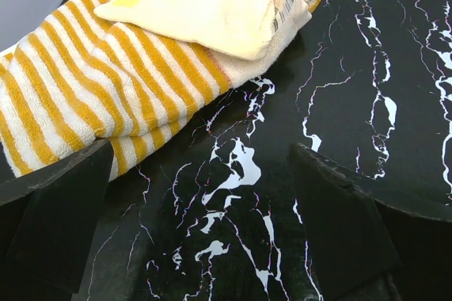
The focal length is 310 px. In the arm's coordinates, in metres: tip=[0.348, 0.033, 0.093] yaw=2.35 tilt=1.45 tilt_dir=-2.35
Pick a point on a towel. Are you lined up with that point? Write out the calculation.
Towel: at (86, 78)
Where the gripper would land if it went straight down: (209, 206)
Offset right in the picture ≈ -0.085 m
Offset up in the picture ≈ 0.074 m
Picture right, in the arm's axes = (cos(yaw), sin(yaw)) = (cos(2.35), sin(2.35)) = (-0.703, 0.711)
Picture up, in the arm's axes = (-sin(yaw), cos(yaw)) = (-0.711, -0.703)
Move = offset right × picture right + offset up × picture up = -0.085 × (-0.703, 0.711) + 0.074 × (-0.711, -0.703) = (0.007, -0.112) m
Goal = tip + move = (0.348, 0.033) + (0.007, -0.112) = (0.355, -0.079) m
Length of the move = √(0.007² + (-0.112)²) = 0.112 m
Lined up (within 0.02 m)? 0.112 ≥ 0.02, so no
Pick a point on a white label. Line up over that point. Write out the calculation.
White label: at (283, 12)
Where the gripper would land if it went straight down: (209, 206)
Offset right in the picture ≈ 0.061 m
Offset up in the picture ≈ 0.133 m
Picture right, in the arm's axes = (cos(yaw), sin(yaw)) = (cos(2.35), sin(2.35)) = (-0.703, 0.711)
Picture up, in the arm's axes = (-sin(yaw), cos(yaw)) = (-0.711, -0.703)
Move = offset right × picture right + offset up × picture up = 0.061 × (-0.703, 0.711) + 0.133 × (-0.711, -0.703) = (-0.137, -0.050) m
Goal = tip + move = (0.348, 0.033) + (-0.137, -0.050) = (0.211, -0.017) m
Length of the move = √((-0.137)² + (-0.050)²) = 0.146 m
Lined up already (within 0.02 m)? 0.146 ≥ 0.02, so no
